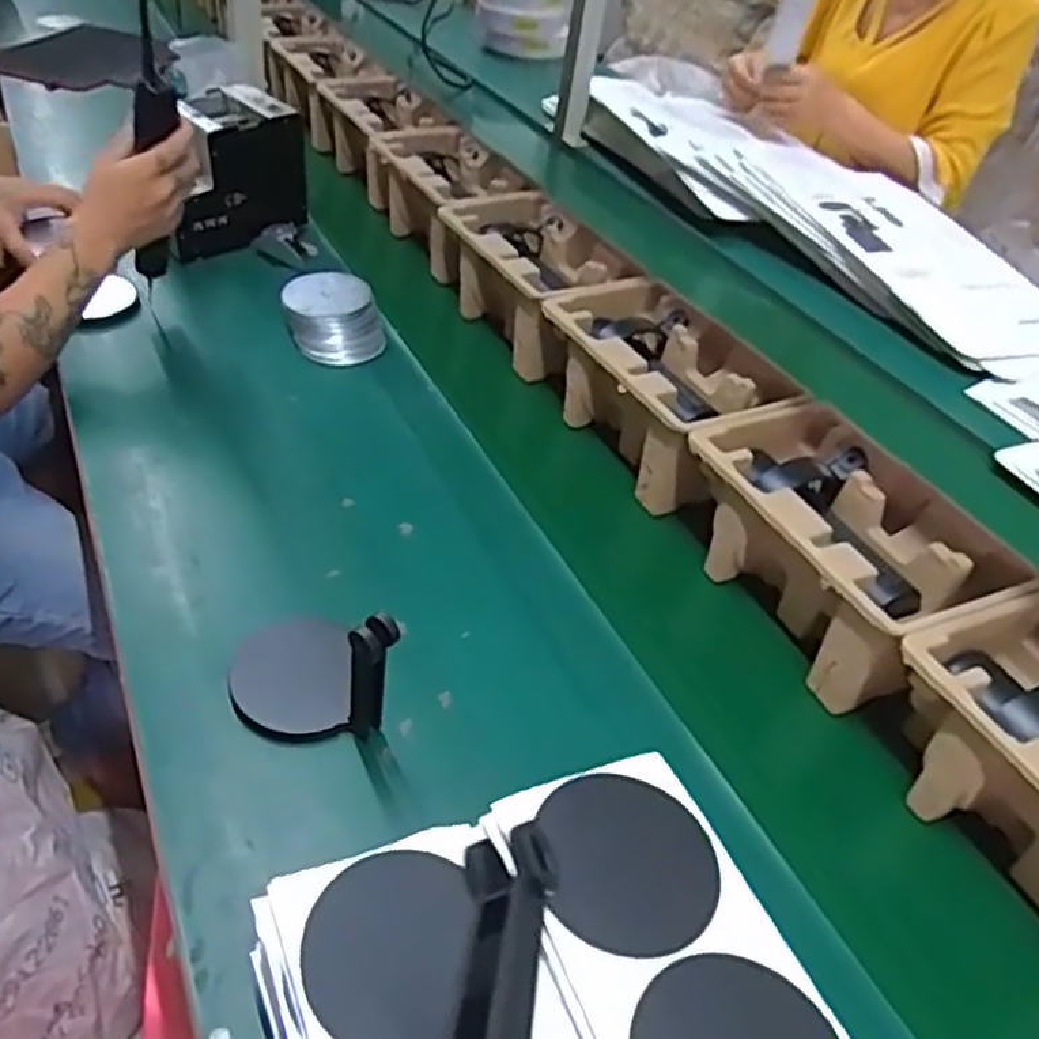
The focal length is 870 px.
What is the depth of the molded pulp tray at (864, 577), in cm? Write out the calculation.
Endpoints: (691, 435), (908, 683)
Physical size ≈ 25.7 cm
Size in the image = √((908 − 691)² + (683 − 435)²) = 330 px
Depth = focal length × physical size / size in the image = 870 × 25.7 / 330 = 67.8 cm
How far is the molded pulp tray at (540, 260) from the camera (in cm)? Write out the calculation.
Endpoints: (457, 273), (645, 273)
Physical size ≈ 20.9 cm
Size in the image = 645 − 457 = 188 px
Depth = focal length × physical size / size in the image = 870 × 20.9 / 188 = 96.7 cm
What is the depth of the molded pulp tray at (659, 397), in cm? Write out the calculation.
Endpoints: (544, 305), (806, 395)
Physical size ≈ 26.0 cm
Size in the image = √((806 − 544)² + (395 − 305)²) = 277 px
Depth = focal length × physical size / size in the image = 870 × 26.0 / 277 = 81.7 cm
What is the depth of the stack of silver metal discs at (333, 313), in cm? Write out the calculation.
Endpoints: (284, 320), (382, 320)
Physical size ≈ 10.3 cm
Size in the image = 382 − 284 = 98 px
Depth = focal length × physical size / size in the image = 870 × 10.3 / 98 = 91.4 cm
